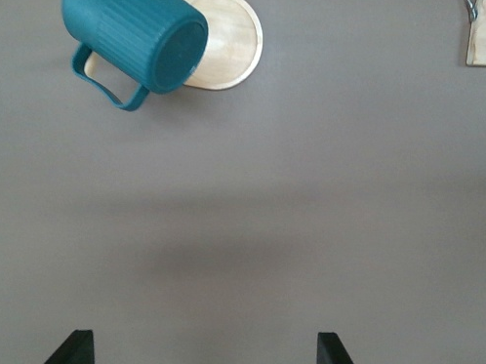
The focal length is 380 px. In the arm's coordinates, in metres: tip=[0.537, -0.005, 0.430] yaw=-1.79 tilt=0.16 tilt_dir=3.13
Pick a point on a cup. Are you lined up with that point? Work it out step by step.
Cup: pixel (131, 26)
Where the gripper would land: (215, 169)
Offset right in the picture ≈ -0.057 m
Offset up in the picture ≈ 0.156 m
Picture right, in the arm's axes = (cos(yaw), sin(yaw)) = (cos(-1.79), sin(-1.79)) = (-0.217, -0.976)
Picture up, in the arm's axes = (-sin(yaw), cos(yaw)) = (0.976, -0.217)
Move = offset right · picture right + offset up · picture up = -0.057 · (-0.217, -0.976) + 0.156 · (0.976, -0.217) = (0.165, 0.022) m
Goal = tip + move = (0.537, -0.005) + (0.165, 0.022) = (0.702, 0.017) m
Length of the move = √(0.165² + 0.022²) = 0.166 m
Lined up (within 0.02 m)? 0.166 ≥ 0.02, so no
